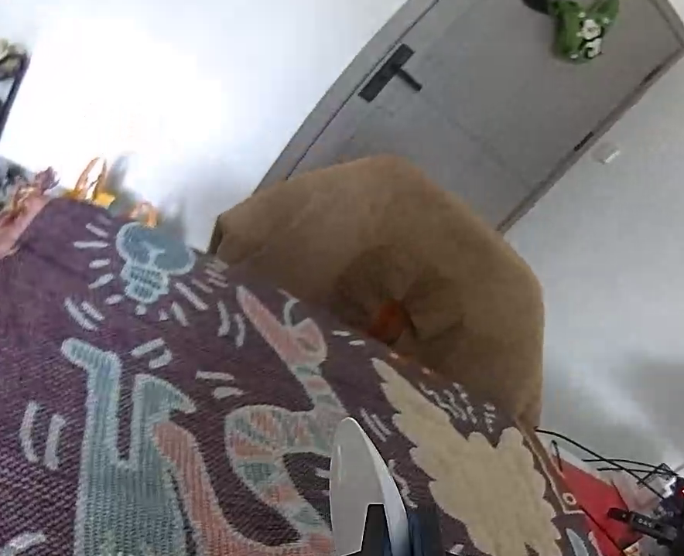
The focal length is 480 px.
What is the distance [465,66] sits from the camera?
4.714 feet

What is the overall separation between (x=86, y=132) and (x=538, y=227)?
1.604 m

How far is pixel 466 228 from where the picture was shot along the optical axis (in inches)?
28.37

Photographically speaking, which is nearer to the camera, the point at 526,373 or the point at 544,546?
the point at 544,546

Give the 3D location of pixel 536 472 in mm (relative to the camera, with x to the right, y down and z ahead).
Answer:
(235, 229, 505)

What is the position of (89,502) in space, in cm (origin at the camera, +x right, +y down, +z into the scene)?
(-12.5, 9.8, 18.7)

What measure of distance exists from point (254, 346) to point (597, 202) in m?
1.416

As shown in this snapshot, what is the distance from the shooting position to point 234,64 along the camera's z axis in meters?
1.383

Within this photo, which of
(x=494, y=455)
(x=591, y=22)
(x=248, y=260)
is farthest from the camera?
(x=591, y=22)

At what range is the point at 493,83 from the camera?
1474 mm

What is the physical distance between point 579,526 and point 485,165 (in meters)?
1.381

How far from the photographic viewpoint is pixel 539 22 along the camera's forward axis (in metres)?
1.351

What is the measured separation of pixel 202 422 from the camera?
276 millimetres

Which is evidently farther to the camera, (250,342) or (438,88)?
(438,88)

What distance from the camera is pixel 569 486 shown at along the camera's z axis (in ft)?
1.811

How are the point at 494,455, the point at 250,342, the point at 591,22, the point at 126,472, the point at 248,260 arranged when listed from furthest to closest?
1. the point at 591,22
2. the point at 248,260
3. the point at 494,455
4. the point at 250,342
5. the point at 126,472

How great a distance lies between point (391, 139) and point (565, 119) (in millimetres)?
635

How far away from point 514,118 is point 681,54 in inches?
31.10

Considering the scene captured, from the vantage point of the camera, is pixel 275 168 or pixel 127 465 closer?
pixel 127 465

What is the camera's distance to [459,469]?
1.344 feet

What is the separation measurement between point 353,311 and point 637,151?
4.192 feet

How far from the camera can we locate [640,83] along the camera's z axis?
1.457 m

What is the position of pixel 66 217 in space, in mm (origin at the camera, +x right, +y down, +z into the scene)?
(-226, -62, 347)
